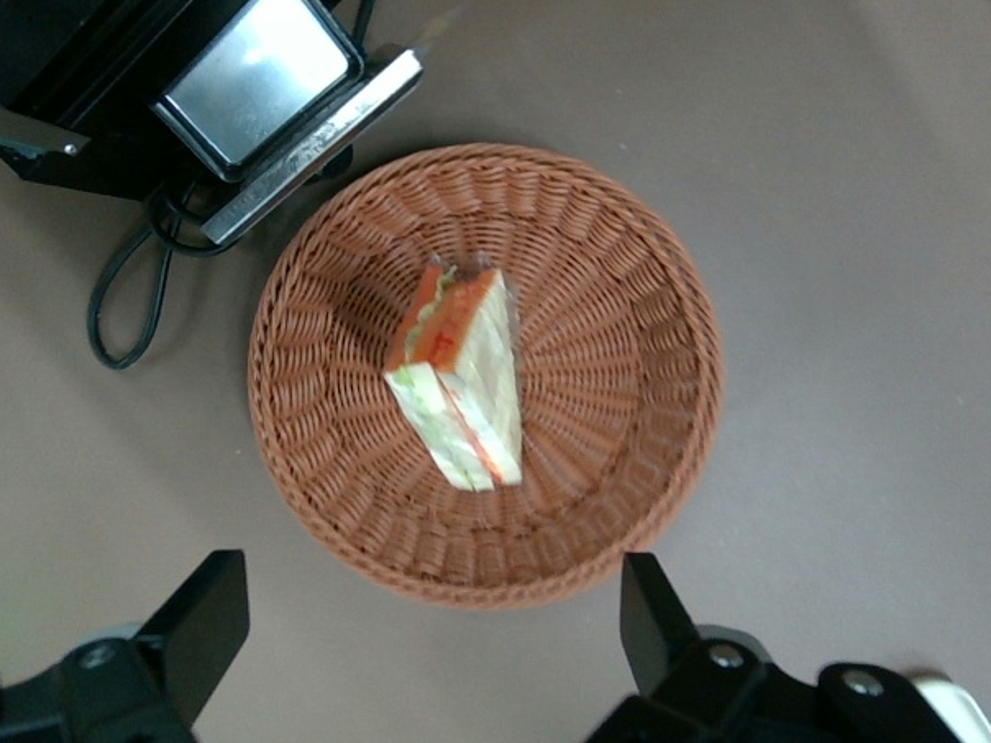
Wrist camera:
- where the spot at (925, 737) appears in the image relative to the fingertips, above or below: Below.
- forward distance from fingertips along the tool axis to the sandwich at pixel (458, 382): 15.9cm.
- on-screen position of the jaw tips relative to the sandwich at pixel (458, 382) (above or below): Below.
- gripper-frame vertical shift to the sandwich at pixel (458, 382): Up 1.4cm.
